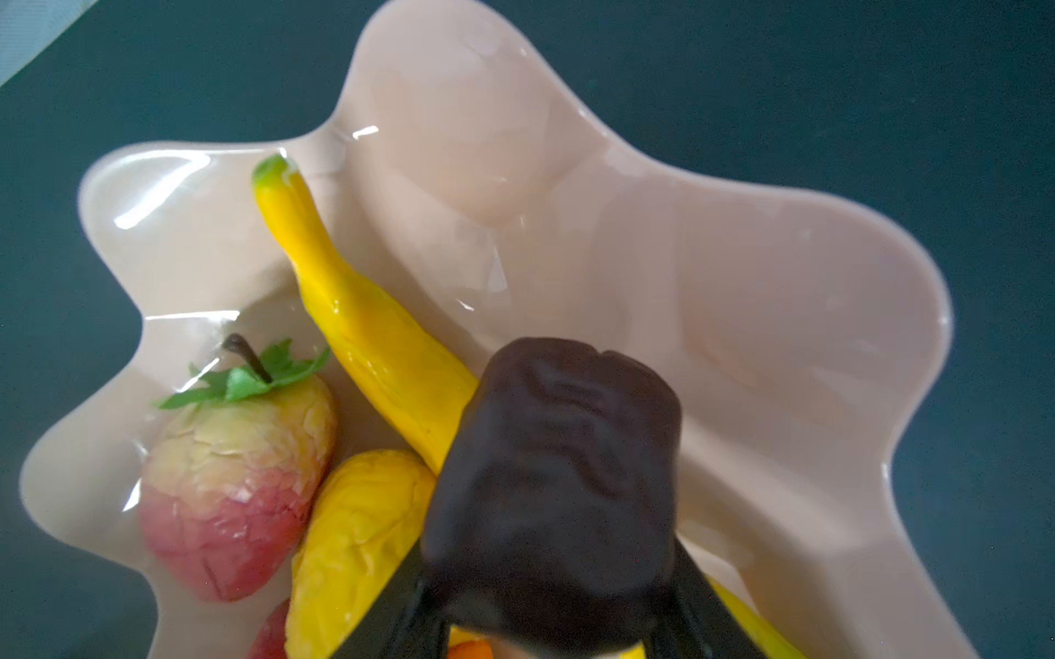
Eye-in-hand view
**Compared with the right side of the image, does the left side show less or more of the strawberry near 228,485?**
More.

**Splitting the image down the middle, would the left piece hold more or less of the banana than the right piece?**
More.

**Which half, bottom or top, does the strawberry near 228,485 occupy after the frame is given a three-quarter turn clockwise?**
Bottom.

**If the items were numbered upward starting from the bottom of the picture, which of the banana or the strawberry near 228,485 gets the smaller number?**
The strawberry.

